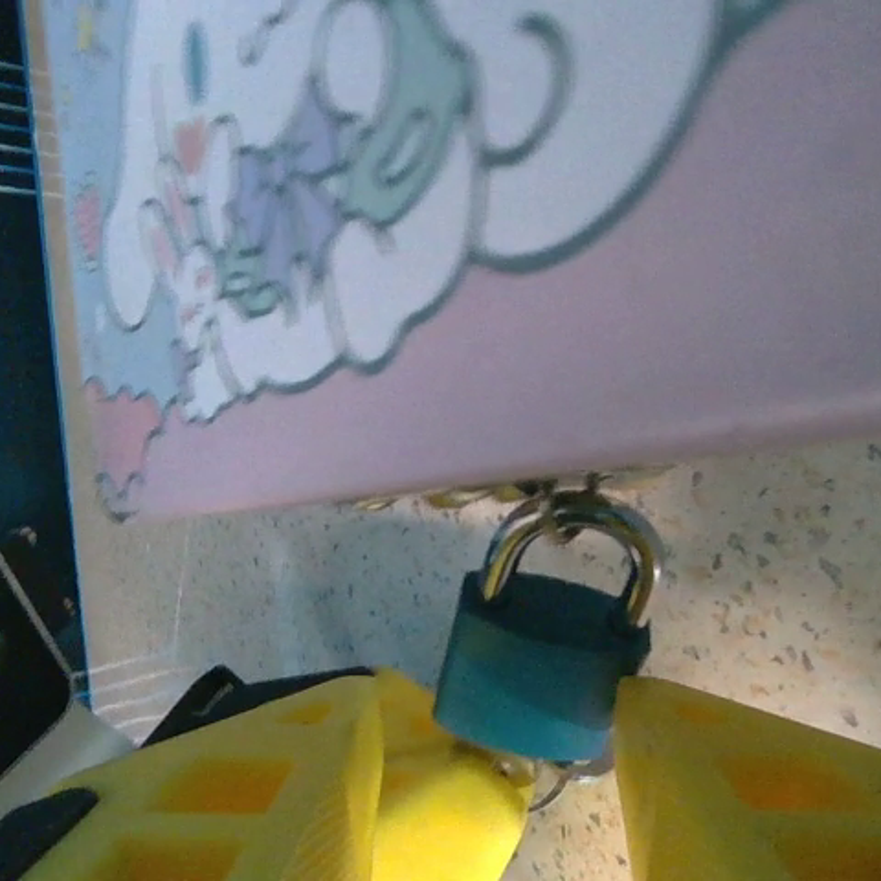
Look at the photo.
From the look of it, the padlock is 0.092 meters from the camera.
Measured left/right from the fingertips, the padlock sits 0.006 meters to the right.
Looking through the wrist camera, the vertical separation between the gripper's forward line and the padlock is 0.008 meters up.
